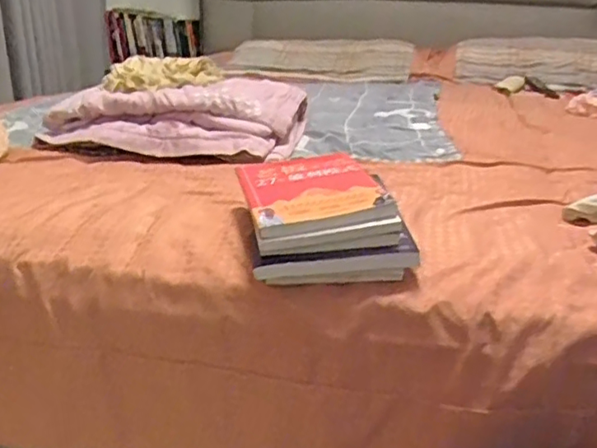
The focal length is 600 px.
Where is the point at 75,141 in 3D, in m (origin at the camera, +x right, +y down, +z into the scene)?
(-0.400, -0.148, 1.089)

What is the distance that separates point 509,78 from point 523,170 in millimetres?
1204

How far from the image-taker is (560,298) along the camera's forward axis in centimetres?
58.1

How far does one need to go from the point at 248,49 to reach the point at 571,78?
146.3 centimetres

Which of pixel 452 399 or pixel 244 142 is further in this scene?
pixel 244 142

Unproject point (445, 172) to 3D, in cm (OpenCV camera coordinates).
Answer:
(24.0, -8.4, 96.9)

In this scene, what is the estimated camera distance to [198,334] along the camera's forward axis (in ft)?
2.16

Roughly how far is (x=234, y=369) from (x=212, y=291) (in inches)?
3.42

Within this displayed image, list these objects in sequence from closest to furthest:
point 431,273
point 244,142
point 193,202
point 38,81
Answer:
point 431,273
point 193,202
point 244,142
point 38,81

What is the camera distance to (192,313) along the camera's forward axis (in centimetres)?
65.8

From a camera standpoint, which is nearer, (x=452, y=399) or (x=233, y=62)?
(x=452, y=399)

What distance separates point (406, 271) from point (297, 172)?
19.8 cm

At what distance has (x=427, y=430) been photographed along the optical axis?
0.61m

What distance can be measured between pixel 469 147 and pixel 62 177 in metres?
0.89

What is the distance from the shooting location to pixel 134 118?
1118 millimetres

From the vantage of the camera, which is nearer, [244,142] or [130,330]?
[130,330]

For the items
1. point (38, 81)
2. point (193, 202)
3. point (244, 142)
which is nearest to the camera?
point (193, 202)

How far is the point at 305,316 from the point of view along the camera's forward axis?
24.30 inches

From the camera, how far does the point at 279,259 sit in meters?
0.60

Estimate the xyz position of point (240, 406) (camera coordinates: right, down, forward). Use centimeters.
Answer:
(-6.4, 20.0, 65.9)

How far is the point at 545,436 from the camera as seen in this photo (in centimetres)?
57.9

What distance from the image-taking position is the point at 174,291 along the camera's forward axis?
2.174ft

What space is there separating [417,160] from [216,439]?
1.942 ft
